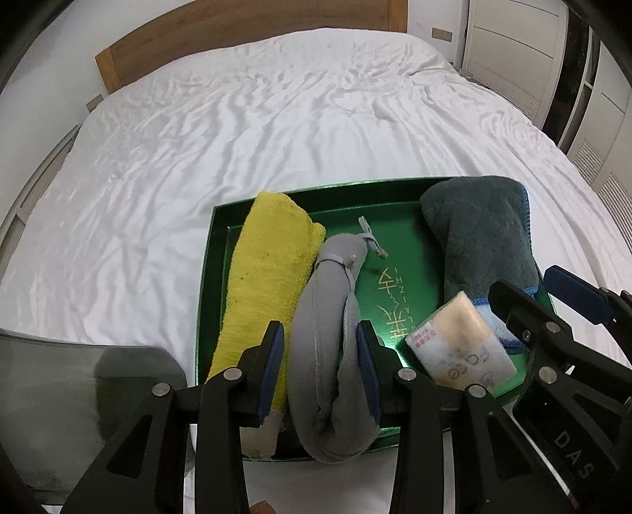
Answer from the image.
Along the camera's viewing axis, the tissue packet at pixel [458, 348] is 13.5 cm out.
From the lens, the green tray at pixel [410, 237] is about 22.3 cm away.
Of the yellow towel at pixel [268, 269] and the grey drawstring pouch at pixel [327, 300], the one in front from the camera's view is the grey drawstring pouch.
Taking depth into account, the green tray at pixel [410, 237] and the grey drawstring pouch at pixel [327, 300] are 12.6 cm apart.
